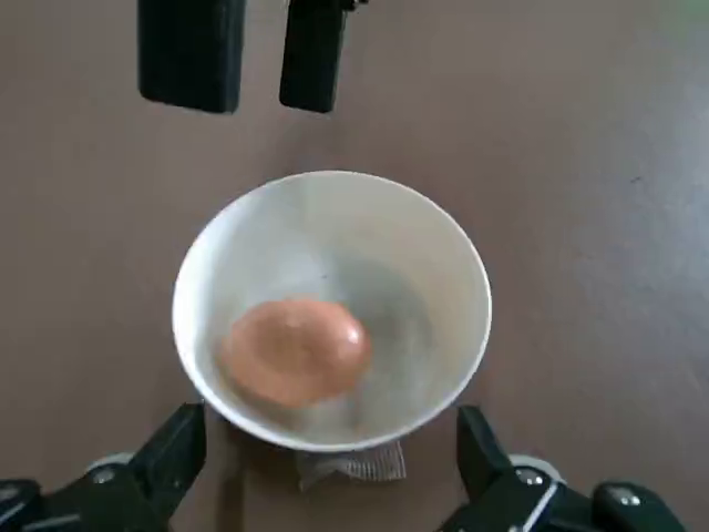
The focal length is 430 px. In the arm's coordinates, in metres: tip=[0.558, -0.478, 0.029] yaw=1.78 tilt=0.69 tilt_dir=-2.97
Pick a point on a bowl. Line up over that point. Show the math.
Bowl: at (332, 221)
Going straight down, the gripper lands at: (335, 424)
Gap right in the picture ≈ -0.002 m
Gap up in the picture ≈ 0.078 m
Picture right, in the arm's axes = (cos(yaw), sin(yaw)) = (cos(1.78), sin(1.78)) = (-0.208, 0.978)
Picture up, in the arm's axes = (-sin(yaw), cos(yaw)) = (-0.978, -0.208)
Move = gap right × picture right + gap up × picture up = -0.002 × (-0.208, 0.978) + 0.078 × (-0.978, -0.208) = (-0.076, -0.018) m
Goal = tip + move = (0.558, -0.478) + (-0.076, -0.018) = (0.482, -0.496) m
Length of the move = √((-0.076)² + (-0.018)²) = 0.078 m
Lined up to begin with (within 0.02 m)? 0.078 ≥ 0.02, so no
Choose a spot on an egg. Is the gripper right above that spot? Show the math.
Egg: at (295, 348)
Going straight down, the gripper lands at: (335, 424)
Gap right in the picture ≈ -0.015 m
Gap up in the picture ≈ 0.023 m
Picture right, in the arm's axes = (cos(yaw), sin(yaw)) = (cos(1.78), sin(1.78)) = (-0.208, 0.978)
Picture up, in the arm's axes = (-sin(yaw), cos(yaw)) = (-0.978, -0.208)
Move = gap right × picture right + gap up × picture up = -0.015 × (-0.208, 0.978) + 0.023 × (-0.978, -0.208) = (-0.019, -0.019) m
Goal = tip + move = (0.558, -0.478) + (-0.019, -0.019) = (0.539, -0.497) m
Length of the move = √((-0.019)² + (-0.019)²) = 0.027 m
Lined up (within 0.02 m)? 0.027 ≥ 0.02, so no
